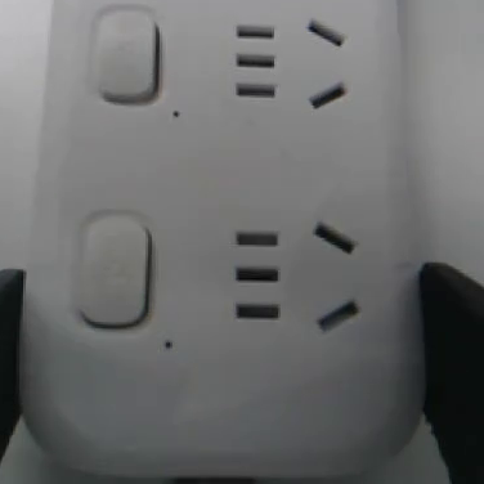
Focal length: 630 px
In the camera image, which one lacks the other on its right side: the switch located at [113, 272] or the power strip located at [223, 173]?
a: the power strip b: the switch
a
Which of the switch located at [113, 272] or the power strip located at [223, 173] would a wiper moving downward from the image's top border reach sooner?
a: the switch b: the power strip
b
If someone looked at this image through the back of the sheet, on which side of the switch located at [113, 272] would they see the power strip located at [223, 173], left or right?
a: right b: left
b
